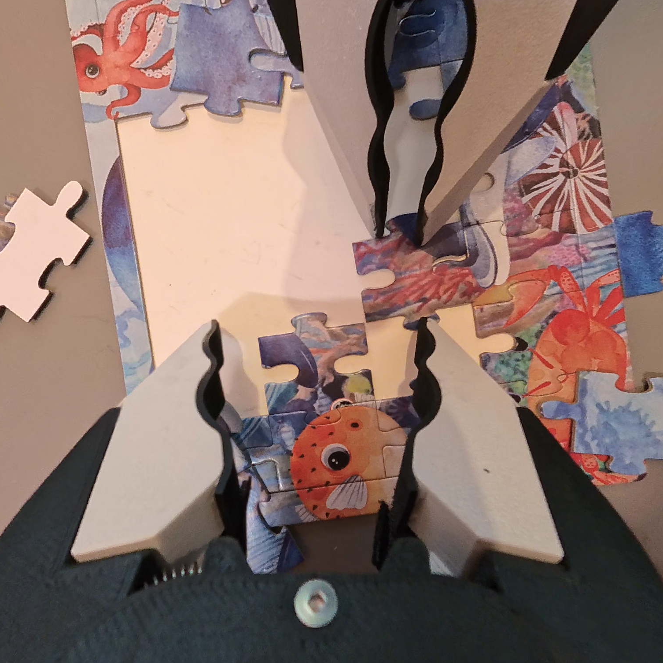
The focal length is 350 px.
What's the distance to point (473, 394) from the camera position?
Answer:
9.3 cm
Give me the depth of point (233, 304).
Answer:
15.4 cm
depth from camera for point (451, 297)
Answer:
15.5 cm
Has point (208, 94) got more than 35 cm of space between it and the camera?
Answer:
no
